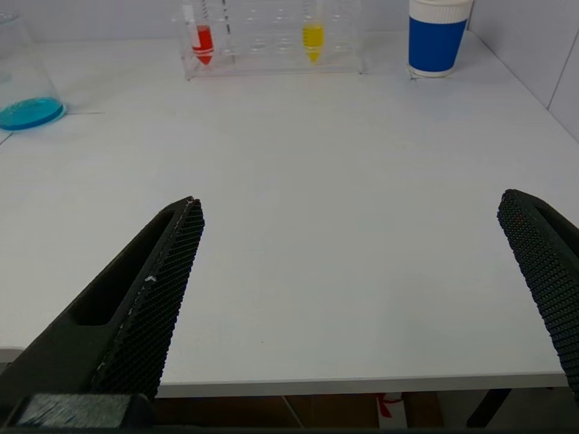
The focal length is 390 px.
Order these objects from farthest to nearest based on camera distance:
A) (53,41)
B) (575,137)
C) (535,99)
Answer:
1. (53,41)
2. (535,99)
3. (575,137)

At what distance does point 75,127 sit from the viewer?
17.71 inches

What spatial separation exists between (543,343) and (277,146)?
0.907 ft

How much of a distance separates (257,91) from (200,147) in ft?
0.433

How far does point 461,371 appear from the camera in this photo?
208 millimetres

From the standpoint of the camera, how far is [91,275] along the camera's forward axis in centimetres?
28.4

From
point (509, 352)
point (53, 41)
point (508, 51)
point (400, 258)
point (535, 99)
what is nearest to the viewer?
point (509, 352)

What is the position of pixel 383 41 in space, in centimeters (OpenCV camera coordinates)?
(14.5, -27.0, 59.7)

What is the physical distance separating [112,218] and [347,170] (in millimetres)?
201

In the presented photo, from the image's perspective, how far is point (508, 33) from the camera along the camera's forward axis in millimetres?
494

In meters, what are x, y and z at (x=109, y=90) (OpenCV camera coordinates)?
(-0.228, -0.161, 0.519)

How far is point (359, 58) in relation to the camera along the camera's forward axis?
0.520 m

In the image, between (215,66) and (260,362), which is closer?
(260,362)

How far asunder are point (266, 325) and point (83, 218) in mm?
188

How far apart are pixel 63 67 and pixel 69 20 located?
13.0 centimetres

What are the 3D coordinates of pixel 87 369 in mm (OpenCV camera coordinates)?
(-34, 26, 69)

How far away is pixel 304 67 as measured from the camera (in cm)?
52.7

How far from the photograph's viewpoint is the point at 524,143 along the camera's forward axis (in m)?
0.366

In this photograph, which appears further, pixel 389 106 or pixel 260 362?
pixel 389 106

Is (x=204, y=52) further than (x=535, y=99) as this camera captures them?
Yes

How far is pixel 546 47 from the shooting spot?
410 mm

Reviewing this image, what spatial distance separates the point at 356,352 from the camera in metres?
0.222

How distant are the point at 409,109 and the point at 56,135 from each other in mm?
382
